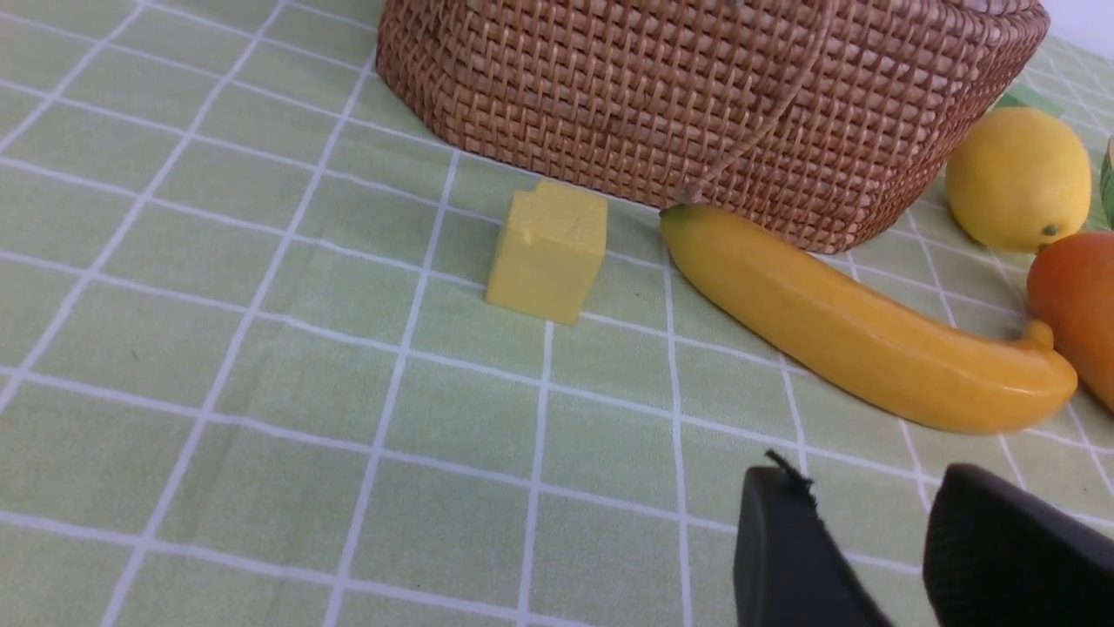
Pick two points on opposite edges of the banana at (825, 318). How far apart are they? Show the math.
Real span ≈ 15.6 cm
Edge pixels: (676, 266), (1065, 402)
Apparent span = √((1065 − 676)² + (402 − 266)²) = 412 px
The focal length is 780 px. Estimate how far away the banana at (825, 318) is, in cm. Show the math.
Distance from the camera = focal length × real span / apparent span = 780 × 15.6 / 412 = 29.5 cm
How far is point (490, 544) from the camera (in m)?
0.216
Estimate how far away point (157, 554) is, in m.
0.184
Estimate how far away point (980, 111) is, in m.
0.323
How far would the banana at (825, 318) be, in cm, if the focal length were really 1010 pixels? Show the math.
Distance from the camera = focal length × real span / apparent span = 1010 × 15.6 / 412 = 38.2 cm
